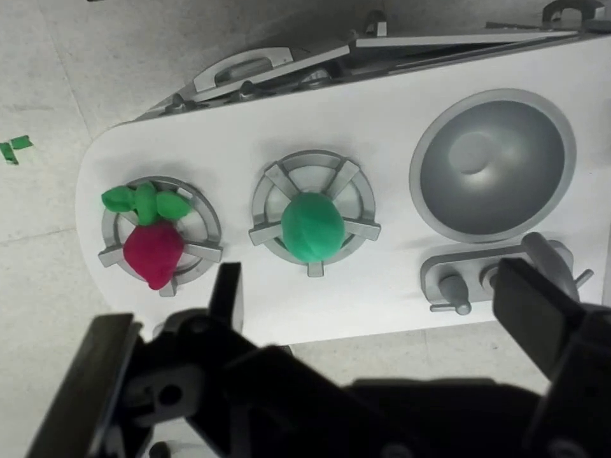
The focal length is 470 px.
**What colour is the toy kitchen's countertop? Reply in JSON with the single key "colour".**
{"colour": "white"}

**Which sits closer to the camera, the faucet @ (x=472, y=270) or the green ball @ (x=314, y=228), in this frame?**
The green ball

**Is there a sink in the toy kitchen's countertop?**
Yes, there is a round sink set into the countertop.

**How far is the green ball @ (x=314, y=228) located from the faucet @ (x=472, y=270)? Roughly is fine. Say it as you would aloud.**
Nineteen centimetres

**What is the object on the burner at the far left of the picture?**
It is a soft toy vegetable or fruit that looks like a radish or beet with leaves.

